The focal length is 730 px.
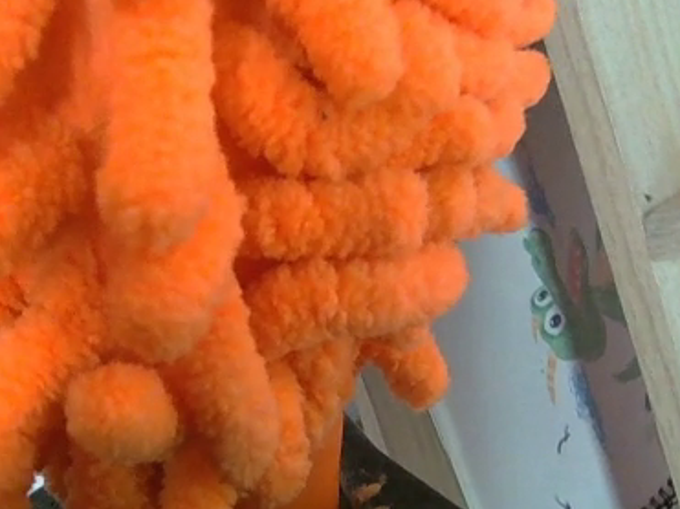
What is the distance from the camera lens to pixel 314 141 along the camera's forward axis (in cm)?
6.9

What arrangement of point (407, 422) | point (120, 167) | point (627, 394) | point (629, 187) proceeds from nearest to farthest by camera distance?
point (120, 167)
point (629, 187)
point (407, 422)
point (627, 394)

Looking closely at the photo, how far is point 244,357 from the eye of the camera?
6.7 centimetres

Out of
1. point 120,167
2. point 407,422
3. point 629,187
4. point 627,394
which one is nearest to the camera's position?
point 120,167

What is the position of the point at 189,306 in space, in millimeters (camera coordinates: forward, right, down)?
(61, -13, 4)

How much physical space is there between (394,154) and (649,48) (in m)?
0.13

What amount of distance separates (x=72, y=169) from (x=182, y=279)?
0.046 ft

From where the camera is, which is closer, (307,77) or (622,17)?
(307,77)

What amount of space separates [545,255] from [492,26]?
0.25 meters

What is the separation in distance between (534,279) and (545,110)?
0.07 m

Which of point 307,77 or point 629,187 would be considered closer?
point 307,77

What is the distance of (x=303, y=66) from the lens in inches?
2.72

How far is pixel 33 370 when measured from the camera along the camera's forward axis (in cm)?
6.2

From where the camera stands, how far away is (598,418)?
1.081 ft

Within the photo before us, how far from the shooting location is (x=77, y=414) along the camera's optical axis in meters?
0.06

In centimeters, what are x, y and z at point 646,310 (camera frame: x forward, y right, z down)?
(18.1, 7.2, 1.4)

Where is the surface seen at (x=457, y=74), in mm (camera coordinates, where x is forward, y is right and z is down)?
(77, 12, -18)

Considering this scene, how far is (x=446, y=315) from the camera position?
289 mm

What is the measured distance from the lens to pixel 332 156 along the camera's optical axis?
71 millimetres

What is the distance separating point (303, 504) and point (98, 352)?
32 millimetres

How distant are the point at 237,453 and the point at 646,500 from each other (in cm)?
32.9

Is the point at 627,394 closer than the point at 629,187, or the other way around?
the point at 629,187

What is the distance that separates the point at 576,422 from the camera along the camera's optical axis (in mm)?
321
